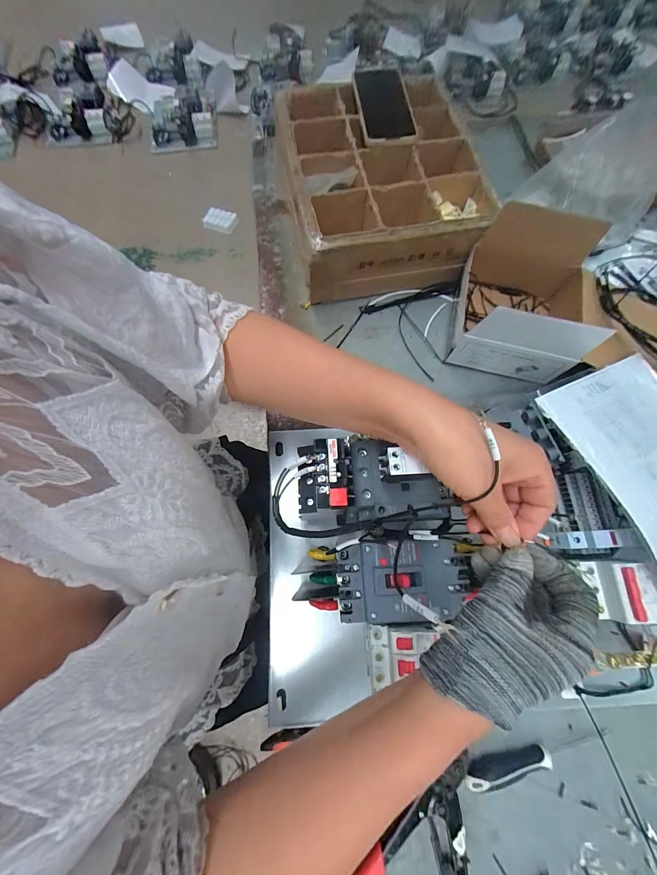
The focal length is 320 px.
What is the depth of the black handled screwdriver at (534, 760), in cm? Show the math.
Edge pixels: (467, 766), (590, 739)
Physical size parallel to the image plane ≈ 12.9 cm
Size in the image = √((590 - 467)² + (766 - 739)²) = 126 px
Distance = focal length × physical size / size in the image = 320 × 12.9 / 126 = 32.8 cm
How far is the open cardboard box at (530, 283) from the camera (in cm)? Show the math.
Edge pixels: (530, 205), (530, 383)
Physical size parallel to the image plane ≈ 24.3 cm
Size in the image = 383 - 205 = 178 px
Distance = focal length × physical size / size in the image = 320 × 24.3 / 178 = 43.7 cm
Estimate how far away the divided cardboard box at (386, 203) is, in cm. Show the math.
Edge pixels: (352, 82), (395, 291)
Physical size parallel to the image plane ≈ 33.5 cm
Size in the image = √((395 - 352)² + (291 - 82)²) = 213 px
Distance = focal length × physical size / size in the image = 320 × 33.5 / 213 = 50.3 cm
